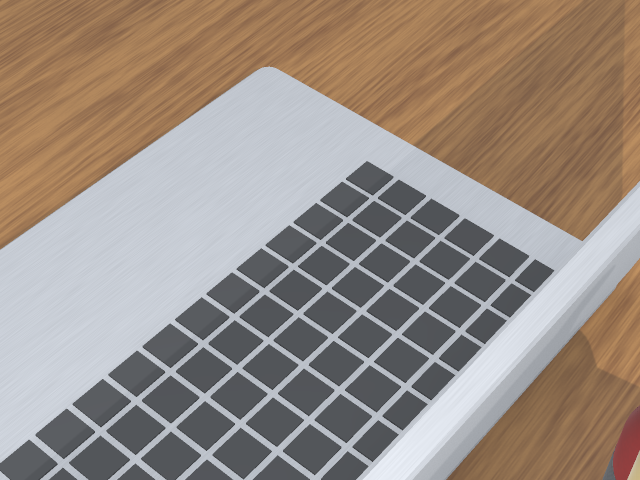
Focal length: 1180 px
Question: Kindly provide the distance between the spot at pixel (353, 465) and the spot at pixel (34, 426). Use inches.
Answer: ~4.9 inches.

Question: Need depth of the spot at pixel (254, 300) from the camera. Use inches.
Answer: ~19.9 inches.

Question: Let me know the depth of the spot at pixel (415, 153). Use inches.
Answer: ~22.5 inches.

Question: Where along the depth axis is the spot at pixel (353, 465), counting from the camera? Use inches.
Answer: ~17.7 inches.

